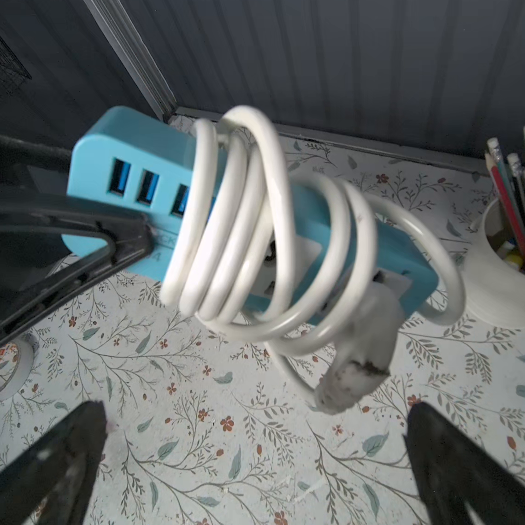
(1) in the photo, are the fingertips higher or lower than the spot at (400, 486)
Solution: higher
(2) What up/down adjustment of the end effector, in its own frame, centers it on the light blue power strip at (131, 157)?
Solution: up: 0.066 meters
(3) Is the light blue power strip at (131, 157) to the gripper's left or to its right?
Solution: left
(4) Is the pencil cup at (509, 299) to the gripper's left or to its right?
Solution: right
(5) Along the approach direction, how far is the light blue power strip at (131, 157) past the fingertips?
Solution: ~0.041 meters
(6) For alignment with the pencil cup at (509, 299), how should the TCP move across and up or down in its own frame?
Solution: right: 0.230 meters, down: 0.082 meters
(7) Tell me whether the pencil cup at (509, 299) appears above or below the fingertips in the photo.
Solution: above
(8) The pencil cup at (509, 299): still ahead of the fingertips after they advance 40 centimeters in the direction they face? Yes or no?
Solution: no
